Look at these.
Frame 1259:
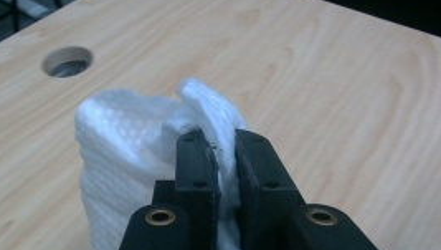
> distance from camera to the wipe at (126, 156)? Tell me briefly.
Around 125 mm.
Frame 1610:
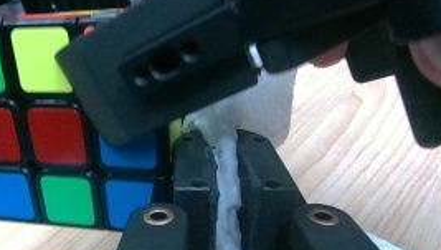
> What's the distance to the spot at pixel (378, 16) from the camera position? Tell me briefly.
That's 51 mm.
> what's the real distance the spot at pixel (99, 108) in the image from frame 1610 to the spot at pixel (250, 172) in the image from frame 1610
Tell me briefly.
About 48 mm apart.
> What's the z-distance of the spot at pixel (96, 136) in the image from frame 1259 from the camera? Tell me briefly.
Estimated at 134 mm.
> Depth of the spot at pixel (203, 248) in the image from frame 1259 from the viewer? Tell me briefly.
It's about 79 mm away.
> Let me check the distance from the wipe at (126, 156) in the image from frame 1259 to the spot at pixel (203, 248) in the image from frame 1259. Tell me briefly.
Looks like 57 mm.
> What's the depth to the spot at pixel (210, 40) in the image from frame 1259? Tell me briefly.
Somewhere near 371 mm.
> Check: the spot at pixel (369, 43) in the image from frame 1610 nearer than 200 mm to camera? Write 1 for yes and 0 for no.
1
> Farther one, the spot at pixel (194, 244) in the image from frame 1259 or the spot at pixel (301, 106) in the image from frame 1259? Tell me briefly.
The spot at pixel (301, 106) in the image from frame 1259.
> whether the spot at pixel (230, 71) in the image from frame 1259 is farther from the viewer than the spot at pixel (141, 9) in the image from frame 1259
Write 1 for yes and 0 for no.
0
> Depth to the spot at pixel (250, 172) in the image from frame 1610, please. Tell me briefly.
It's 97 mm away.
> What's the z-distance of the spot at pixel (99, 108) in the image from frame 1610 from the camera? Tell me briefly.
Around 63 mm.
